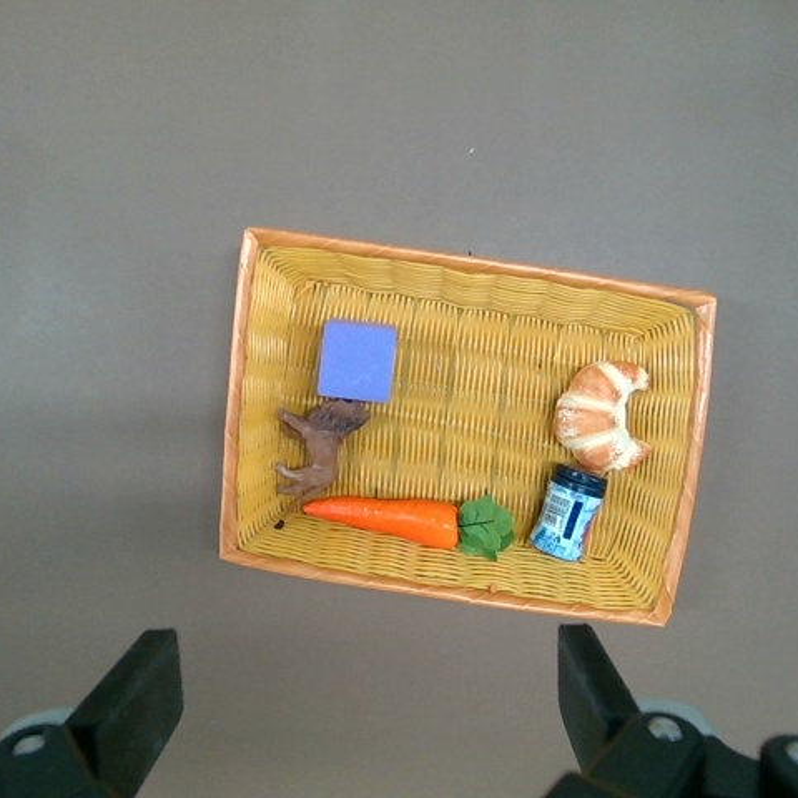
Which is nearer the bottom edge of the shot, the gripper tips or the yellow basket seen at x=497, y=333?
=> The gripper tips are closer to the bottom edge than the yellow basket seen at x=497, y=333.
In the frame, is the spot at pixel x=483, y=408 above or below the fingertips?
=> The spot at pixel x=483, y=408 appears above the fingertips in the frame.
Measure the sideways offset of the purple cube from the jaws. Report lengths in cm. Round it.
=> Maybe 3 centimeters left.
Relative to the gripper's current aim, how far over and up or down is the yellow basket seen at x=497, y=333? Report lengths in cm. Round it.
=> The move is 9 centimeters right and 7 centimeters up.
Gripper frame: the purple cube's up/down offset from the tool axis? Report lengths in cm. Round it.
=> It's 5 centimeters up.
